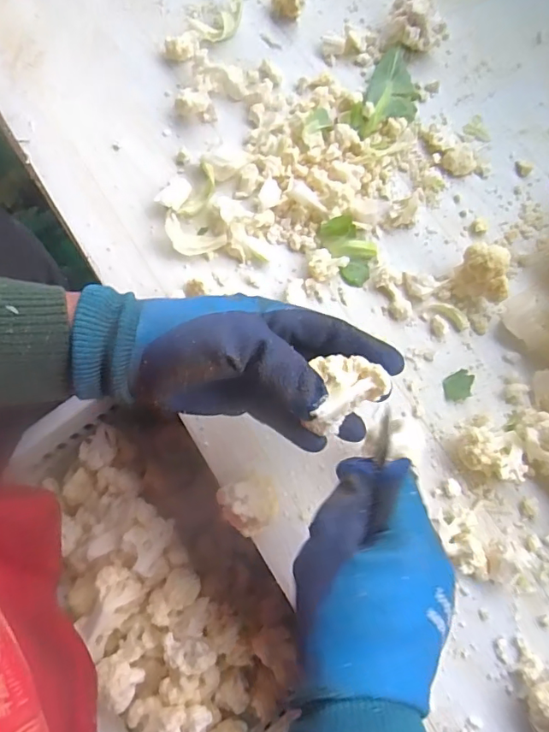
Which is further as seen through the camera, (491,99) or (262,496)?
(491,99)

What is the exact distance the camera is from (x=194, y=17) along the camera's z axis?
56.6 cm

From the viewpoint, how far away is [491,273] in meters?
0.43

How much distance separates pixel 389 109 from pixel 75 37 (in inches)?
13.76

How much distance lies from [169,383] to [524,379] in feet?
1.00

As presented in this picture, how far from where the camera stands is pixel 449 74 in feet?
1.81

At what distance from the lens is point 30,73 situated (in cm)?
54.6

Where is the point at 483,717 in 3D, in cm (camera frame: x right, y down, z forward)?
(14.8, 24.9, 37.0)

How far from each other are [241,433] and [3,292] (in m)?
0.21

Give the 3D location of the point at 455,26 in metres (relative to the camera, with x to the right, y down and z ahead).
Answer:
(0.194, -0.364, 0.560)

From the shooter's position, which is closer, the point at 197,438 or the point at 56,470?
the point at 197,438

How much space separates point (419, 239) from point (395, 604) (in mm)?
344

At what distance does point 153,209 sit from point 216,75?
0.522 feet

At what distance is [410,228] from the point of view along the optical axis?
0.49 meters

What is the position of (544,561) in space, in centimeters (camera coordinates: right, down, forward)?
(20.8, 15.0, 40.2)

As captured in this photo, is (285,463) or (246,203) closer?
(285,463)

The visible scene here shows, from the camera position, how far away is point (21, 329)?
30.3 cm

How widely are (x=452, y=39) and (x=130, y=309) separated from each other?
0.48 metres

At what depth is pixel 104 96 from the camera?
0.55 metres

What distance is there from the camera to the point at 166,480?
1.841 ft

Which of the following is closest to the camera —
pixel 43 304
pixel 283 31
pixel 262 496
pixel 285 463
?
pixel 43 304

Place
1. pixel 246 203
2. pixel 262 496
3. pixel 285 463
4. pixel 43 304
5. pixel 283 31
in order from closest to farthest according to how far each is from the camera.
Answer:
pixel 43 304, pixel 262 496, pixel 285 463, pixel 246 203, pixel 283 31

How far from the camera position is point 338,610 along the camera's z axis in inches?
9.81
